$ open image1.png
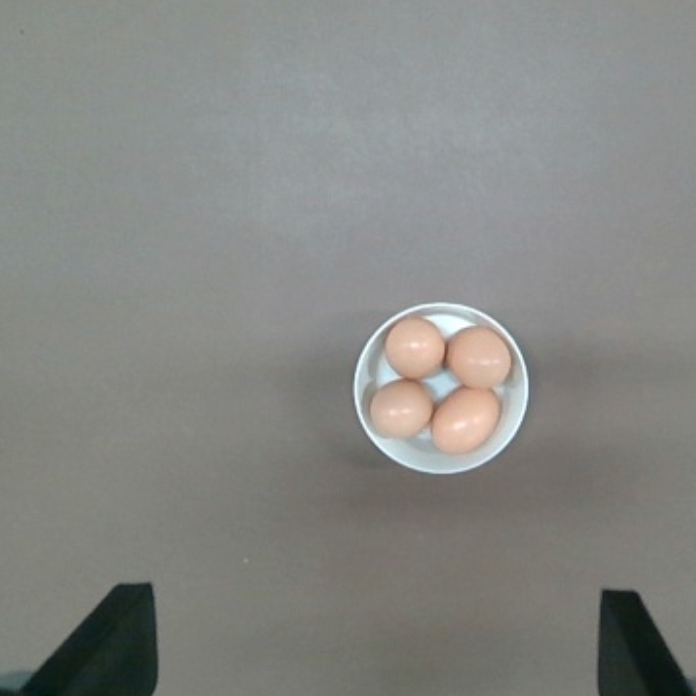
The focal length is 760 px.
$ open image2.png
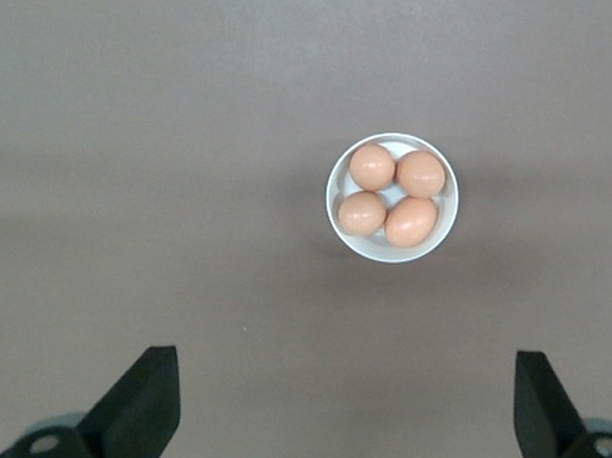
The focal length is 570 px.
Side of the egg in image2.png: right.
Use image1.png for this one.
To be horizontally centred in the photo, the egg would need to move left.
